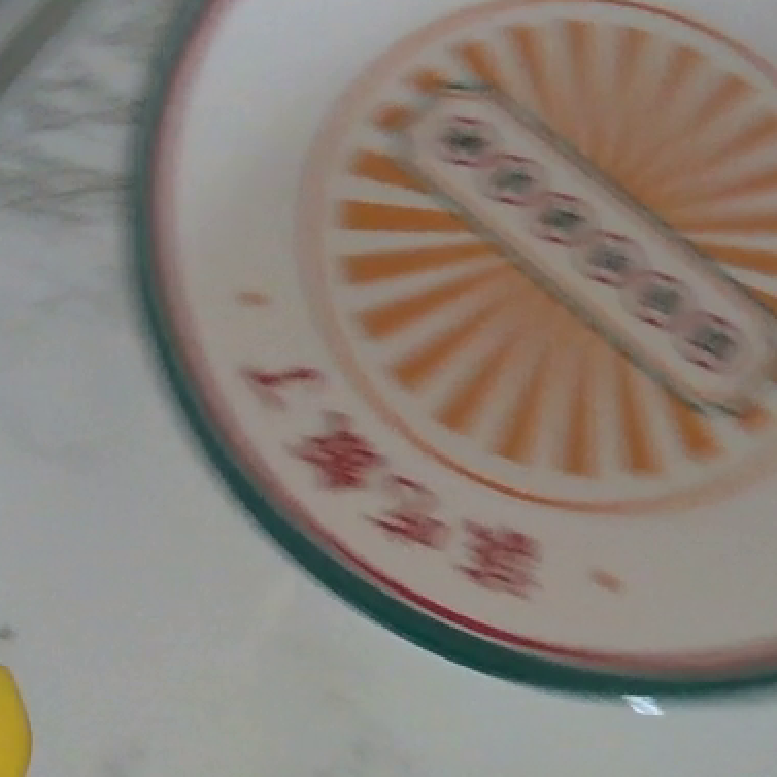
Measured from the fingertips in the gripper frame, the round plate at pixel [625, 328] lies 40 mm right, 13 mm up and 96 mm forward.
